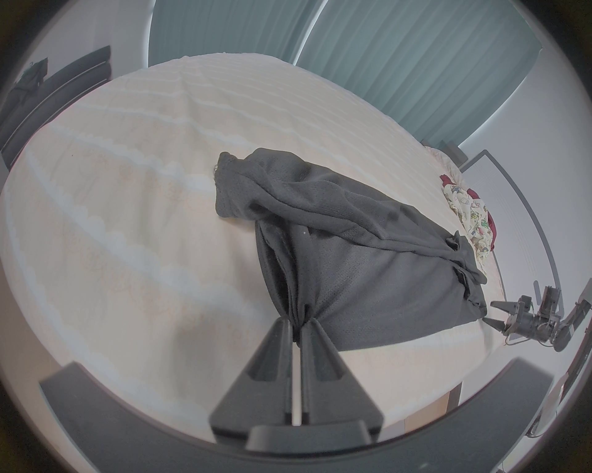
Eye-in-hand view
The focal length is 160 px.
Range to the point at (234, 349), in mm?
78 mm.
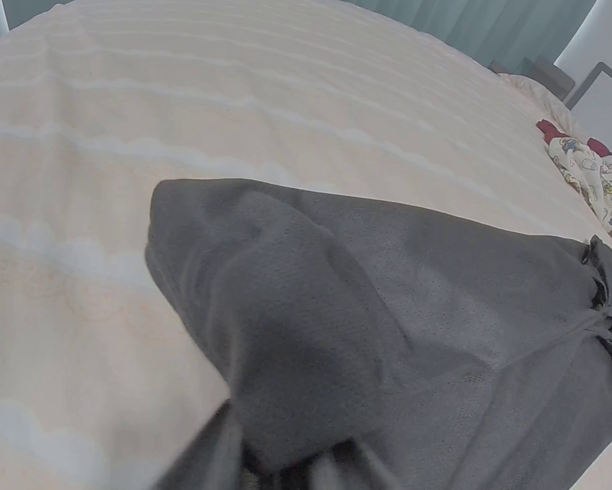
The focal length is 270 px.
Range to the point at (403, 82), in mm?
345 mm.
